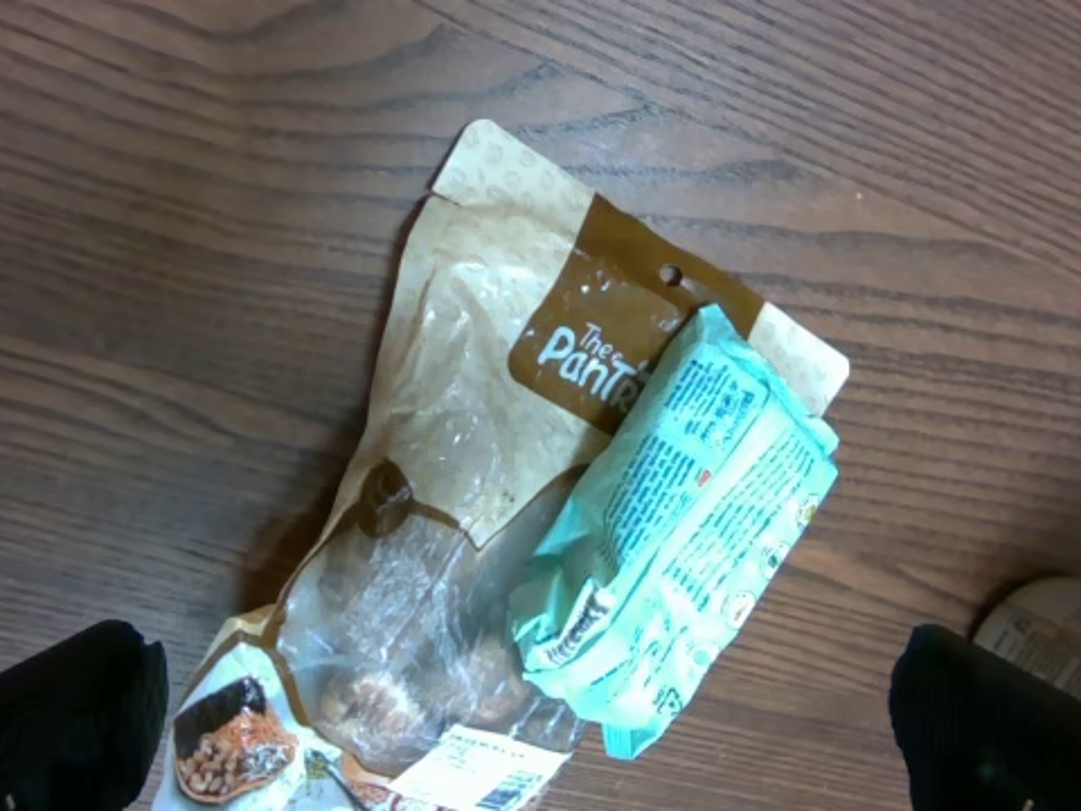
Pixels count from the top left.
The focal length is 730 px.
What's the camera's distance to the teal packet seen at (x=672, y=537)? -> approximately 21.4 centimeters
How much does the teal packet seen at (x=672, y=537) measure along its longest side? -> approximately 11.6 centimeters
